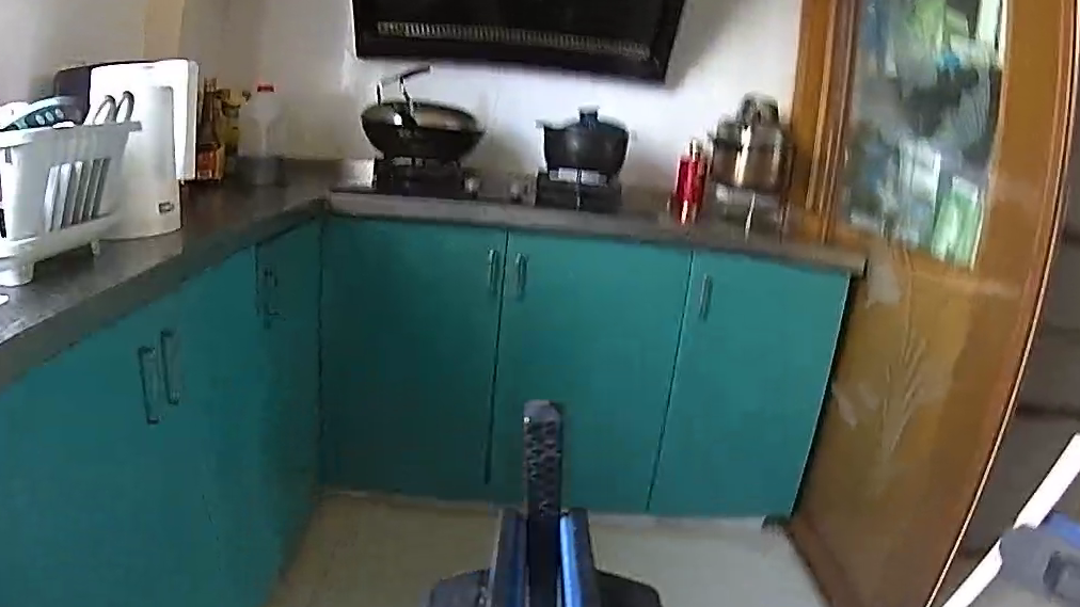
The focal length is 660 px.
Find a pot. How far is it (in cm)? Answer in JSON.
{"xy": [594, 146], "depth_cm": 159.1}
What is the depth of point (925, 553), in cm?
111.6
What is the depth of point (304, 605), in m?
1.256
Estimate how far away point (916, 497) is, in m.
1.186
